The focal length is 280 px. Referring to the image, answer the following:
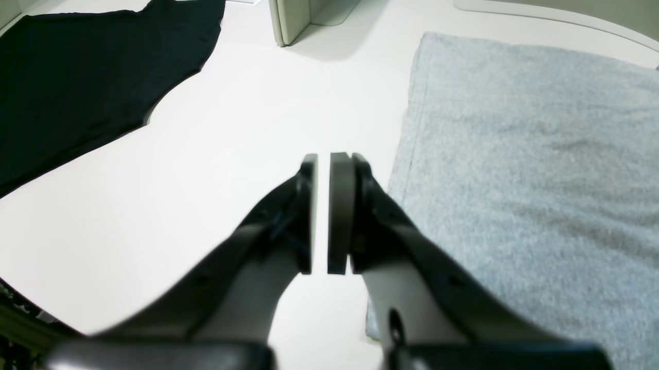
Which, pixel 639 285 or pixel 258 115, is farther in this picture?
pixel 258 115

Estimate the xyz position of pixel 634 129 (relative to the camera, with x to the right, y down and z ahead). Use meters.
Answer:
(0.340, -0.067, 0.311)

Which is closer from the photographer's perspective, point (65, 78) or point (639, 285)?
point (639, 285)

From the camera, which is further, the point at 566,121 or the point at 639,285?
the point at 566,121

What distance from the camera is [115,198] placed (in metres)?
0.28

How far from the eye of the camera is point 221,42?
0.46 metres

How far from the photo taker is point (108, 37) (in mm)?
496

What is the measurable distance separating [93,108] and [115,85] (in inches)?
1.99

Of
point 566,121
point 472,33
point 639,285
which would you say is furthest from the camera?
point 472,33

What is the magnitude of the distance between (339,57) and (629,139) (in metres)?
0.37

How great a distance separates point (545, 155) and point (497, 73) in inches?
5.69

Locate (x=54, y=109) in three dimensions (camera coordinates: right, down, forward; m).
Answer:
(-0.397, -0.112, 0.389)

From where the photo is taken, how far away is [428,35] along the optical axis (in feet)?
1.44

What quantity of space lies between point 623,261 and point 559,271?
0.190 ft

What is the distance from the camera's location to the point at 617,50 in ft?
1.31

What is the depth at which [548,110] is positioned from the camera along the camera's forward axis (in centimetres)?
33.4

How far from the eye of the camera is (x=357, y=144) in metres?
0.32

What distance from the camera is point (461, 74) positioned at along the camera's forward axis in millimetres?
380

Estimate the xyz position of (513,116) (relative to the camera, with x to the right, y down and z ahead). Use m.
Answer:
(0.213, -0.086, 0.331)

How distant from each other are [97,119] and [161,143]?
130 millimetres

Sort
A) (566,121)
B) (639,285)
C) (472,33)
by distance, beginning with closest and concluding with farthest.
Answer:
1. (639,285)
2. (566,121)
3. (472,33)

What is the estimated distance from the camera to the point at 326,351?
0.21m

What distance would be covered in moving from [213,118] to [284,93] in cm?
9.6
